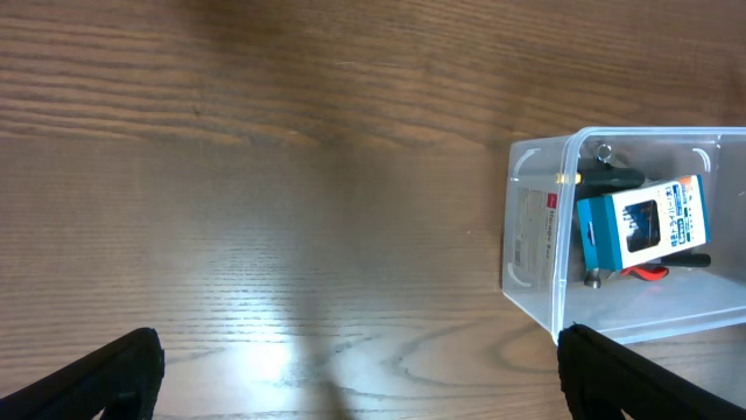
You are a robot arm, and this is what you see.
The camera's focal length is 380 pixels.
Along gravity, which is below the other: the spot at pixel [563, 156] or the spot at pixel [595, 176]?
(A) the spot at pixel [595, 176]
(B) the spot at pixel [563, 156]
A

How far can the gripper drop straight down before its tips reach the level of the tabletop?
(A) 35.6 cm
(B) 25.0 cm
B

